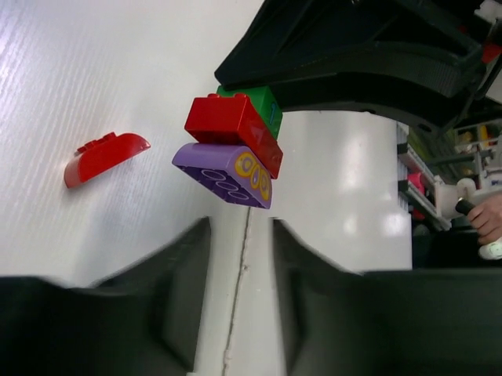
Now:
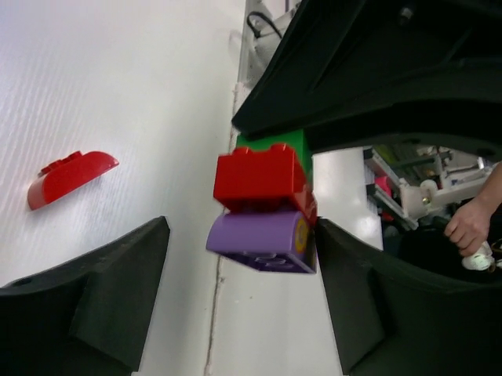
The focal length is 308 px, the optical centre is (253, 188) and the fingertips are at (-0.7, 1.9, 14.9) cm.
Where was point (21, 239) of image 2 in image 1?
[57, 215]
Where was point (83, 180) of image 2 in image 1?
[116, 161]
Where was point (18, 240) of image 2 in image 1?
[54, 216]
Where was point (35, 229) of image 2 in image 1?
[70, 206]
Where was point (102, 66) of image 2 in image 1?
[137, 48]
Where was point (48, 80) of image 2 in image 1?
[86, 61]
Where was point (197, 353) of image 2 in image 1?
[218, 337]
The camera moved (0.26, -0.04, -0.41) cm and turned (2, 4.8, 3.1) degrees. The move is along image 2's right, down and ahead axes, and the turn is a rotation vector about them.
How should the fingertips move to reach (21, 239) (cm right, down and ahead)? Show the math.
Match in image 1: (57, 215)
Lens distortion: small
With the camera's turn undone = (57, 215) rotated by (-2, -4.8, -3.1) degrees = (20, 240)
Shift in x = 20 - 21 = -1 px, too small to triangulate
Depth ≈ 21.5 cm
Right of the camera ≈ -16.4 cm
Down from the camera ≈ 3.6 cm
From the fingertips = (right, down, depth) - fingertips = (-16.4, 3.6, 21.5) - (-0.7, 1.9, 14.9) = (-15.7, 1.7, 6.6) cm
Between the fingers? no
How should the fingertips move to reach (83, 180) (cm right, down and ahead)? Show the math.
Match in image 1: (116, 161)
Lens distortion: small
With the camera's turn undone = (116, 161) rotated by (-2, -4.8, -3.1) degrees = (83, 179)
Shift in y = 179 - 180 = -1 px, too small to triangulate
Depth ≈ 22.8 cm
Right of the camera = (x - centre x) · depth / focal length = (83 - 253) · 22.8 / 308 = -12.6 cm
Down from the camera = (y - centre y) · depth / focal length = (180 - 188) · 22.8 / 308 = -0.6 cm
From the fingertips = (right, down, depth) - fingertips = (-12.6, -0.6, 22.8) - (-0.7, 1.9, 14.9) = (-11.9, -2.5, 7.9) cm
Between the fingers? no
